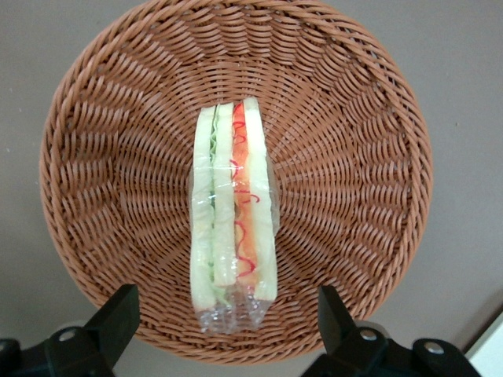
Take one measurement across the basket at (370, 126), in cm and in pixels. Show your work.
Actual span: about 28.9 cm
Edge pixels: (40, 182), (432, 182)
Span in pixels = 432 - 40 = 392 px
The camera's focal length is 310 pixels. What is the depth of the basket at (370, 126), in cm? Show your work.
Distance from the camera = focal length * actual span / span in pixels = 310 * 28.9 / 392 = 22.9 cm
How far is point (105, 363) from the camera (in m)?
0.086
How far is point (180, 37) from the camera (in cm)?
21.9
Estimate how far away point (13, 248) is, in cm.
29.2
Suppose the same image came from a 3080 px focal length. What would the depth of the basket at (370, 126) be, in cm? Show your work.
Distance from the camera = focal length * actual span / span in pixels = 3080 * 28.9 / 392 = 227.1 cm
